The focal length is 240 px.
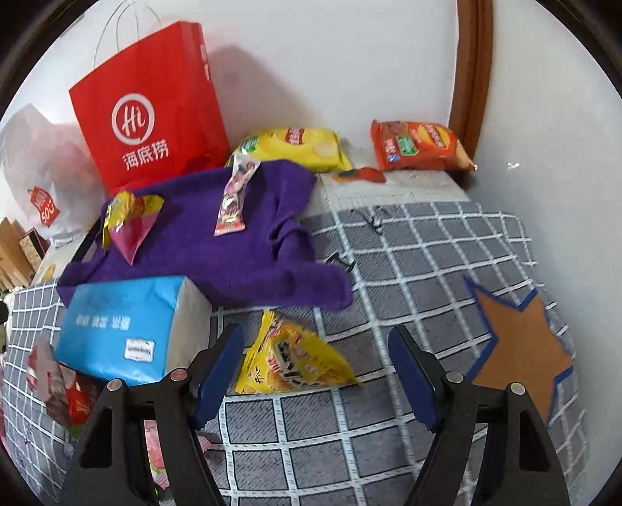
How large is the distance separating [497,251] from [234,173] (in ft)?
1.127

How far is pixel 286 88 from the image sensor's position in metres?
0.321

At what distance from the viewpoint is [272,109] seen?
34.7cm

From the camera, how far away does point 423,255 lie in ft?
0.751

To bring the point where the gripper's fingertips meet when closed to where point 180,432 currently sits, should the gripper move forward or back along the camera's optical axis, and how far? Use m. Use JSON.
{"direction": "back", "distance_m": 0.084}

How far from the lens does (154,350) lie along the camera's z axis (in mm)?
117

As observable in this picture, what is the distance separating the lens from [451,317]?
0.182 m

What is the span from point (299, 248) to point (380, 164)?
0.805ft

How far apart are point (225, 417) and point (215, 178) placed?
297 mm

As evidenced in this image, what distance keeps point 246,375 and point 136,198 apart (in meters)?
0.256

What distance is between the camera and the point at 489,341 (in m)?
0.162

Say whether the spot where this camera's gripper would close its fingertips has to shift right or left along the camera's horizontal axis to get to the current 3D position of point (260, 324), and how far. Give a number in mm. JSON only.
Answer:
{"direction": "left", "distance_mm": 47}

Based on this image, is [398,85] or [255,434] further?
[398,85]

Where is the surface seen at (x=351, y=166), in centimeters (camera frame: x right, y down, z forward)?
(5.2, -14.6, 33.2)

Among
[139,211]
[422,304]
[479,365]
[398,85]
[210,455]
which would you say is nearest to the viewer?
[210,455]

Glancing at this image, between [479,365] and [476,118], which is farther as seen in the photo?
[476,118]

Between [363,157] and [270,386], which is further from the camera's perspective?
[363,157]

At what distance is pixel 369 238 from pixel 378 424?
0.175m

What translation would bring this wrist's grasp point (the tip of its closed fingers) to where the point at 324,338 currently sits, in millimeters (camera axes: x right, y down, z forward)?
(5, 21, 51)

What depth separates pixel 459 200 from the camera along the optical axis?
0.302 meters

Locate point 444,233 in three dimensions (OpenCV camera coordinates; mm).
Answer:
(150, -37, 249)

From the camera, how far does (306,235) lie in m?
0.210

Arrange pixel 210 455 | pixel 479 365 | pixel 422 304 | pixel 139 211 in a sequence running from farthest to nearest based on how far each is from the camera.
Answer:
pixel 139 211 → pixel 422 304 → pixel 479 365 → pixel 210 455

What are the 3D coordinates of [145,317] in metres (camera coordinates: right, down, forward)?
(-0.116, 0.036, 0.130)

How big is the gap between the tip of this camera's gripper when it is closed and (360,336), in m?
0.061

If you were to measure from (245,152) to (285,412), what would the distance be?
12.92 inches

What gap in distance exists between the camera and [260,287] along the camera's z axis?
18.1cm
